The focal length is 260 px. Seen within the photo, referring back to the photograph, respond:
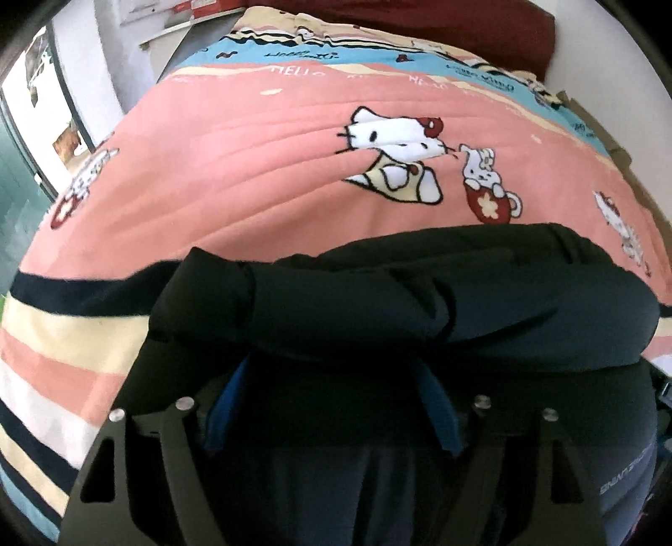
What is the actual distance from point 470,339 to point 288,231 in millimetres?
135

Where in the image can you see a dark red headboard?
(462, 16)

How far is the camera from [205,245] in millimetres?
165

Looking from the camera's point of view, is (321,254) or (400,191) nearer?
(321,254)

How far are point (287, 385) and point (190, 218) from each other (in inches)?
5.96

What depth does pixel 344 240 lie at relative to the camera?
18.3cm

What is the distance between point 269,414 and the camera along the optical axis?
0.09 meters

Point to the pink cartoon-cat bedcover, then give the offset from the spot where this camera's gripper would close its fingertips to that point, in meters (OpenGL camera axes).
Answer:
(293, 147), offset (-0.039, 0.168, -0.097)

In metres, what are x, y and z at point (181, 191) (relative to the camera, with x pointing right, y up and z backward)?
(-0.137, 0.083, -0.194)

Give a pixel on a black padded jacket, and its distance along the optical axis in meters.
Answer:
(420, 303), 0.112 meters

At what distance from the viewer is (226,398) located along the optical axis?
0.09m

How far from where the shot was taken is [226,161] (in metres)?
0.21

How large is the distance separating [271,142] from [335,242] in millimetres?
140

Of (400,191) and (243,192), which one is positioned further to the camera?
(400,191)

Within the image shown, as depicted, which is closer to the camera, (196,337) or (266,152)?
(196,337)

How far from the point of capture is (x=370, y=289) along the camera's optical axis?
0.11 m

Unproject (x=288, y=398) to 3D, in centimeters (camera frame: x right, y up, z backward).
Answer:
(-1.9, -4.9, -10.2)

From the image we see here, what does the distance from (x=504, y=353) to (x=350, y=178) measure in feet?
0.57

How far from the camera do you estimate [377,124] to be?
0.851 feet

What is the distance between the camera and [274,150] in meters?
0.22
